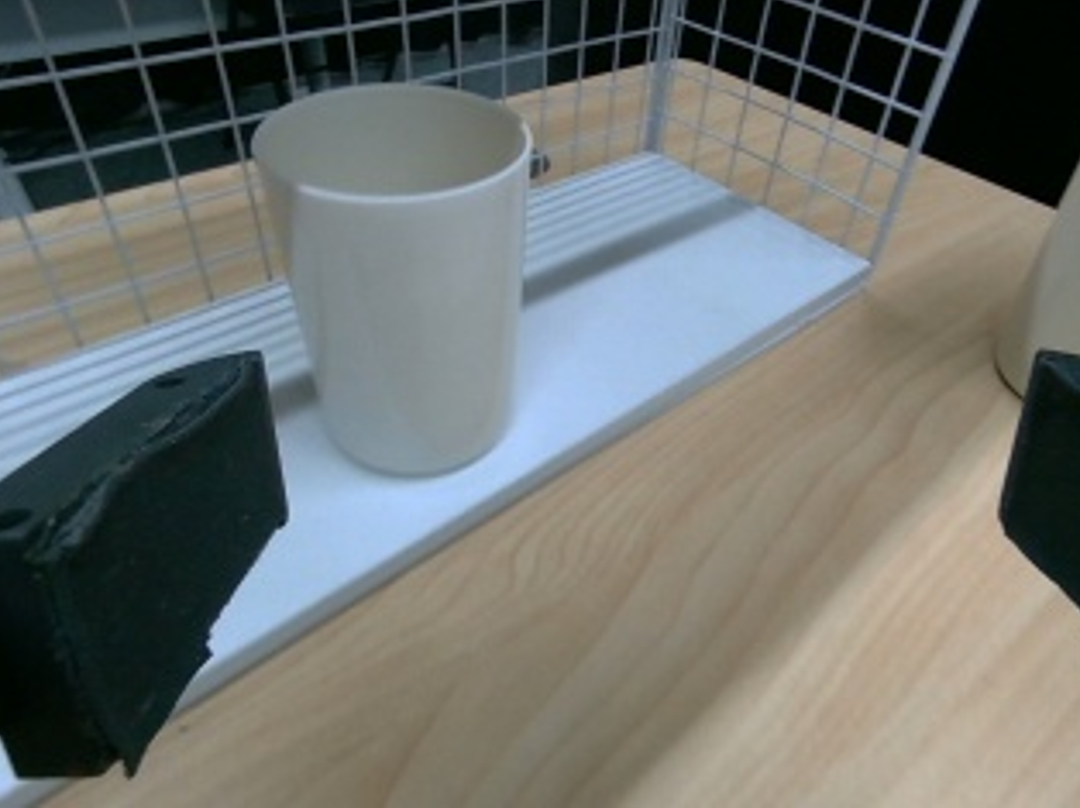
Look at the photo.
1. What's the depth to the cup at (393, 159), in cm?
It's roughly 23.4 centimetres from the lens.
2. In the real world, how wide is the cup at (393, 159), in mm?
Close to 62 millimetres.
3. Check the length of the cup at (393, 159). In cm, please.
11.8 centimetres end to end.
